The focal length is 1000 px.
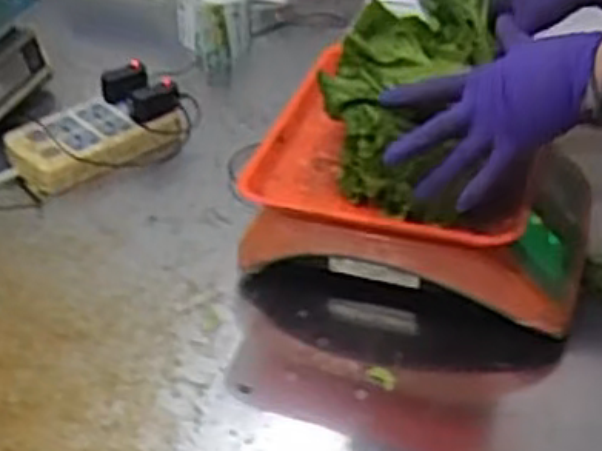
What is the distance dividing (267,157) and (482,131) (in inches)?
7.59

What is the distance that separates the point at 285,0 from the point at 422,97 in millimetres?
659

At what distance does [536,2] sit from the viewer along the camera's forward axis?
92.3 cm

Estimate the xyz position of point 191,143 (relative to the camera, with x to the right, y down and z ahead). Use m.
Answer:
(-0.122, -0.091, 1.107)

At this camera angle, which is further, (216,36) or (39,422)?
(216,36)

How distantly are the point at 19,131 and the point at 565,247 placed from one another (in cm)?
56.9

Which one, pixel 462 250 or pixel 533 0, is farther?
pixel 533 0

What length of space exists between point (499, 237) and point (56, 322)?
386mm

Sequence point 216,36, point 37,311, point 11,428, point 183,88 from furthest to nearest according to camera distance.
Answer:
point 216,36 > point 183,88 > point 37,311 > point 11,428

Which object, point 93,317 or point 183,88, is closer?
point 93,317

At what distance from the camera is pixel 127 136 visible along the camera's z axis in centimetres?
106.7

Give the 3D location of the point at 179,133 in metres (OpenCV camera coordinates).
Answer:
(-0.135, -0.103, 1.101)

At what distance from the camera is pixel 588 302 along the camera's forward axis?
0.90 meters

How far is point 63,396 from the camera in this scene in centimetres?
80.5

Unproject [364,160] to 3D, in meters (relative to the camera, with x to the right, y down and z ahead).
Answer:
(0.049, -0.051, 0.792)

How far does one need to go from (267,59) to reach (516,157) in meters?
0.62

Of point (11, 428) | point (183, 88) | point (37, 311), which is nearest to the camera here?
point (11, 428)

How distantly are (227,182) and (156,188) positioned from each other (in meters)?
0.08

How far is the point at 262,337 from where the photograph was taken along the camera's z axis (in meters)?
0.90

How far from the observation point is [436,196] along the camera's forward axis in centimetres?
78.2

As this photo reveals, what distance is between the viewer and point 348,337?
0.93m

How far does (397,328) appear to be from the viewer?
3.028 ft

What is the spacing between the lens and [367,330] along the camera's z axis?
0.93m
